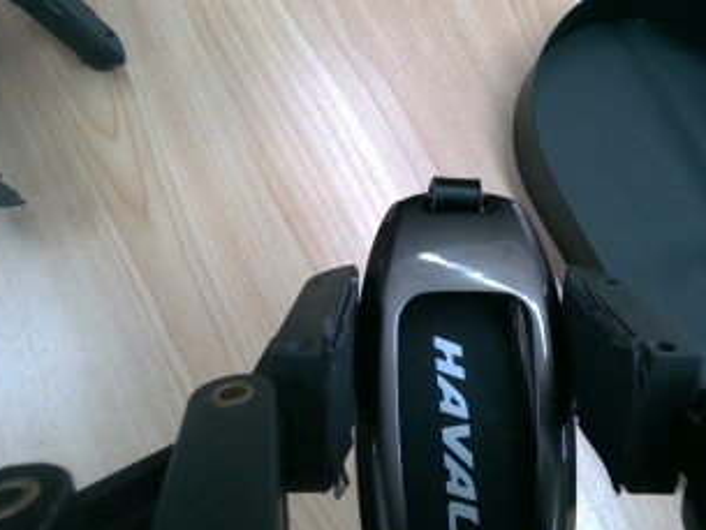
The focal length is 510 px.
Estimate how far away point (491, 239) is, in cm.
9.4
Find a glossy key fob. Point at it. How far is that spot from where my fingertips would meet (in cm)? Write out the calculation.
Where the fingertips would meet: at (457, 306), depth ≈ 11.2 cm
Glossy key fob: at (464, 424), depth ≈ 8.5 cm
Forward = object depth - fingertip depth = 8.5 - 11.2 = -2.7 cm
Right of the fingertips ≈ -0.1 cm
Down from the fingertips ≈ 1.8 cm
Straight-line distance = sqrt(forward^2 + right^2 + down^2) = sqrt((-2.7)^2 + (-0.1)^2 + 1.8^2) = 3.2 cm
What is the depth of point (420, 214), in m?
0.100
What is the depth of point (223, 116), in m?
0.234
